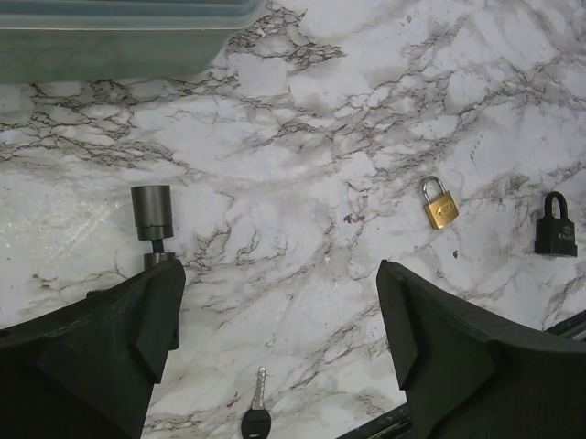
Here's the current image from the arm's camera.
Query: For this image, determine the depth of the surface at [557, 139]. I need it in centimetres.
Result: 51.0 centimetres, roughly.
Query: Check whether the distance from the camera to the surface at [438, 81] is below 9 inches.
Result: Nope
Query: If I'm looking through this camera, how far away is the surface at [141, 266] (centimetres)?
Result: 28.7 centimetres, roughly.
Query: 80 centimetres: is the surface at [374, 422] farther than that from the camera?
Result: Nope
